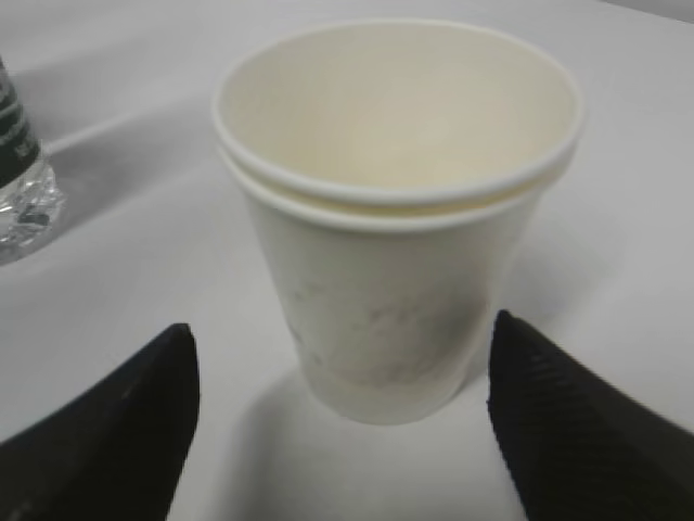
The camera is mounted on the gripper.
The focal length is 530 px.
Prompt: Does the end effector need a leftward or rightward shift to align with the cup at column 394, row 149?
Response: Right

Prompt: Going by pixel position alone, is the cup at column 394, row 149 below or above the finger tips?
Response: Above

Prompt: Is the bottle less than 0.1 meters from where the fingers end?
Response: No

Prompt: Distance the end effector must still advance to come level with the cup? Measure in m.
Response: 0.045 meters

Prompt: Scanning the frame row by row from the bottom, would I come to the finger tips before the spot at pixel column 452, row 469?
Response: No

